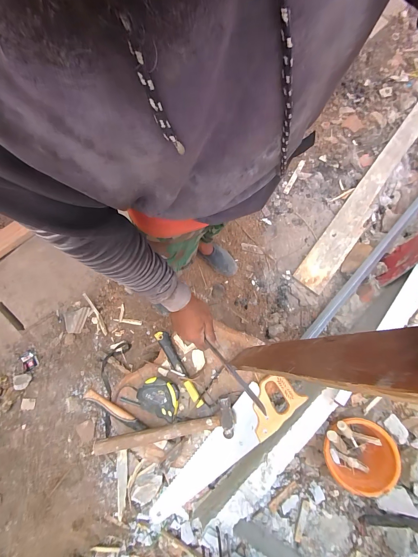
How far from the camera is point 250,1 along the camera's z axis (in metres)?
0.154

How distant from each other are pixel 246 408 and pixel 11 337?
126.8 centimetres

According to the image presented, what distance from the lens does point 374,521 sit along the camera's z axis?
1016 mm

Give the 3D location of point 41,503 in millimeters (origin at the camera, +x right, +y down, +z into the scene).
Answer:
(-700, 941, 1093)

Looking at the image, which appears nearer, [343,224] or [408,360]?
[408,360]

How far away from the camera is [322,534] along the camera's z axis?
105.7 centimetres

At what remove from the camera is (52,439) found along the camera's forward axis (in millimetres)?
1151

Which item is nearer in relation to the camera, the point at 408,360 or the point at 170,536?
the point at 408,360

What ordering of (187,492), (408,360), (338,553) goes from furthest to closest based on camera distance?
1. (338,553)
2. (187,492)
3. (408,360)

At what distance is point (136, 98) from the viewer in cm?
17.9

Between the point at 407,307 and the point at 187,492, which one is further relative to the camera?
the point at 407,307

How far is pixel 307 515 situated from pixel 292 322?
2.561ft

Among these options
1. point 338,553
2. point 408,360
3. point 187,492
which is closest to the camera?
point 408,360

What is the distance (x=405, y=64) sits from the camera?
169.8cm

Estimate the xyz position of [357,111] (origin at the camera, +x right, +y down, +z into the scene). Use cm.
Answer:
(89.4, -100.5, 157.0)

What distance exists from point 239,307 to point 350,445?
28.75 inches

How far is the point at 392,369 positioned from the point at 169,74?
0.886 feet

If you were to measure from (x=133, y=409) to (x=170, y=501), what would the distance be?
0.231 m

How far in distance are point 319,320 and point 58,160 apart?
1237 millimetres

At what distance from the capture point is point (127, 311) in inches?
51.57

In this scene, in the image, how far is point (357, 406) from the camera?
1.169m

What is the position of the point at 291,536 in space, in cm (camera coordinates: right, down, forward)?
(33.0, 103.4, 104.7)

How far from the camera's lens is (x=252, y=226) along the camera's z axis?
55.23 inches
